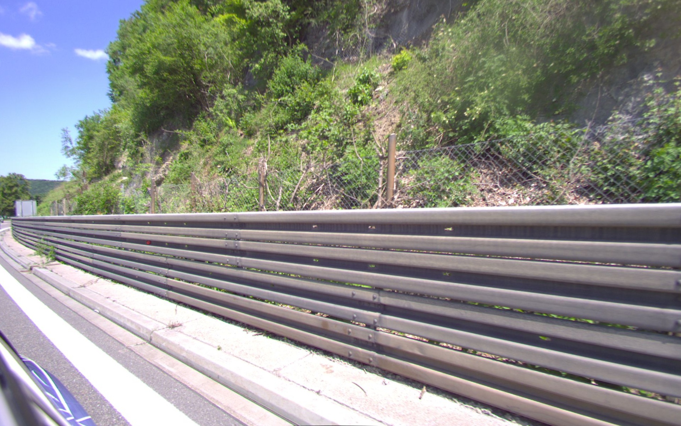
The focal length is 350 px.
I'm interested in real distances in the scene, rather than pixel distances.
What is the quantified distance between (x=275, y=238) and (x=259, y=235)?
0.87 feet

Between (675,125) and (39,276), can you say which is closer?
(675,125)

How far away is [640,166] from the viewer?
4.26 meters

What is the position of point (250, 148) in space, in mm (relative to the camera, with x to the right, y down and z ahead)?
(-3207, -2329, 13366)

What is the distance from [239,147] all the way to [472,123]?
10049 mm

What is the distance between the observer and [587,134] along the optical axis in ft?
16.5

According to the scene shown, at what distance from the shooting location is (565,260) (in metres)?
2.26

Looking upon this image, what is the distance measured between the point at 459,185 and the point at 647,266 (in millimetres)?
3287

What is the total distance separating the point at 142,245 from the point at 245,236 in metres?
2.96

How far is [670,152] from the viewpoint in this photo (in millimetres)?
4023

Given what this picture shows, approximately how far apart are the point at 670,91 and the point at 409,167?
148 inches

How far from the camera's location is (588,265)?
1.92 m

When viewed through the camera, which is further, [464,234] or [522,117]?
[522,117]

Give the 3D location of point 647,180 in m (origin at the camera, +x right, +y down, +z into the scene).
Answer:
(3.56, -0.34, 4.04)

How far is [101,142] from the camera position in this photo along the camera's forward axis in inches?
1709

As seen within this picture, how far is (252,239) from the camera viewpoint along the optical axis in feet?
12.9

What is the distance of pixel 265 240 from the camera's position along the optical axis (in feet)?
12.4

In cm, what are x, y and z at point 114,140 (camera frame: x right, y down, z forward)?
(-2691, -839, 4307)

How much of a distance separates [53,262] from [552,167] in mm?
13494

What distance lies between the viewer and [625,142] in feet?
14.9

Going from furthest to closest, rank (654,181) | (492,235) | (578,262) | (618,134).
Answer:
(618,134)
(654,181)
(492,235)
(578,262)

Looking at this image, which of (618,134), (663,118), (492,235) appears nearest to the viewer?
(492,235)

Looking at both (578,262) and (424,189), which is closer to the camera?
(578,262)
